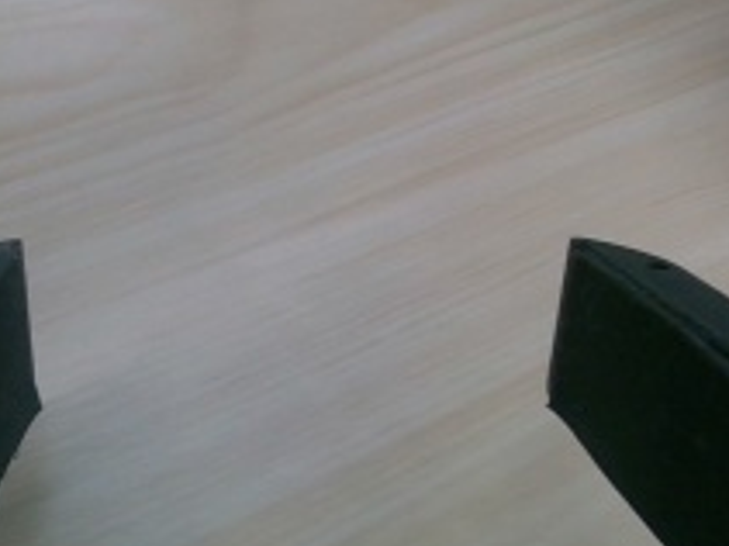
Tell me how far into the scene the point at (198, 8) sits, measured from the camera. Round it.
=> 18 centimetres
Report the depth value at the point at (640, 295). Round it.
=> 9 centimetres
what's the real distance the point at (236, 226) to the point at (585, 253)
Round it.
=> 7 centimetres
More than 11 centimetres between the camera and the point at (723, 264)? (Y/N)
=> Y
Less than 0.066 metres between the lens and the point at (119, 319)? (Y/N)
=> N
